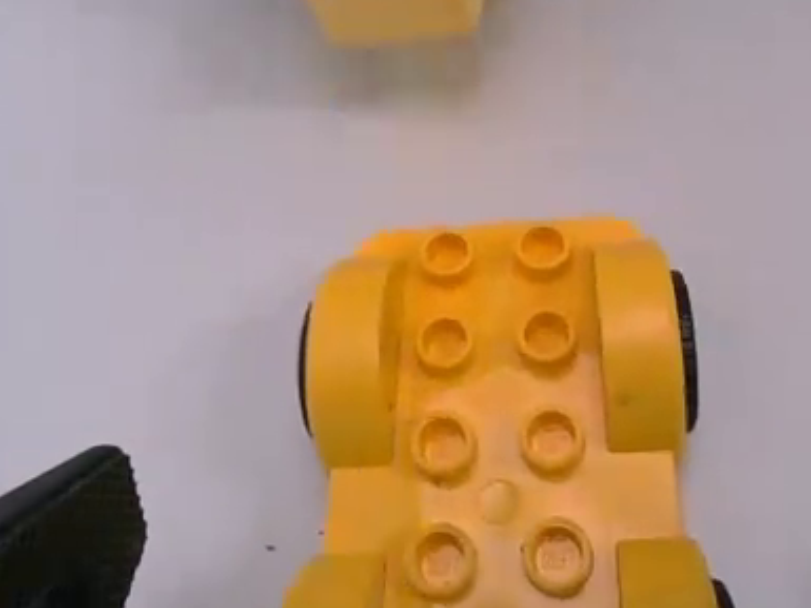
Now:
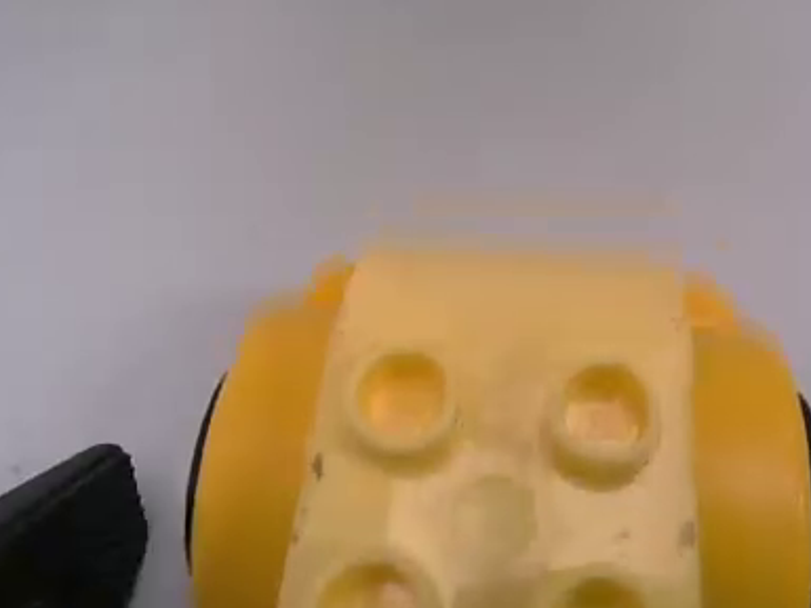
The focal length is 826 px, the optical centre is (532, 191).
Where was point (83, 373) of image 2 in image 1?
[144, 417]
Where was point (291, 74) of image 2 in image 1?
[271, 176]
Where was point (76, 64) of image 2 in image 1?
[109, 189]
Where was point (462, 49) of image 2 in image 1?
[399, 139]
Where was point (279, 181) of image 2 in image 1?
[270, 260]
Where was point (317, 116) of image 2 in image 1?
[293, 206]
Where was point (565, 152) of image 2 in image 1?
[482, 209]
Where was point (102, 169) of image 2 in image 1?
[138, 267]
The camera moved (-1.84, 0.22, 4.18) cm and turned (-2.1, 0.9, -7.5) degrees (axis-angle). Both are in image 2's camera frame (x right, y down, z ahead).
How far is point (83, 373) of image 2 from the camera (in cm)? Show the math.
Match in image 1: (144, 417)
Lens distortion: small
Corrected for the turn = (144, 417) rotated by (2.1, -0.9, 7.5) degrees = (107, 333)
Disparity in y = 333 − 373 = -40 px
Pixels from centre = 333 − 191 = 142 px
Depth = (focal length × move down − pixels from centre × move ahead) ÷ disparity = (826 × 0.22 − 142 × 4.18) ÷ (-40) = (181.72 − 593.56) ÷ (-40) = -411.84 ÷ (-40) = 10.3 cm
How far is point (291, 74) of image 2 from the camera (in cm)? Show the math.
Match in image 1: (271, 176)
Lens distortion: small
Corrected for the turn = (271, 176) rotated by (2.1, -0.9, 7.5) degrees = (262, 111)
Disparity in y = 111 − 74 = 37 px
Pixels from centre = 111 − 191 = -80 px
Depth = (focal length × move down − pixels from centre × move ahead) ÷ disparity = (826 × 0.22 − (-80) × 4.18) ÷ 37 = (181.72 − (-334.4)) ÷ 37 = 516.12 ÷ 37 = 13.9 cm
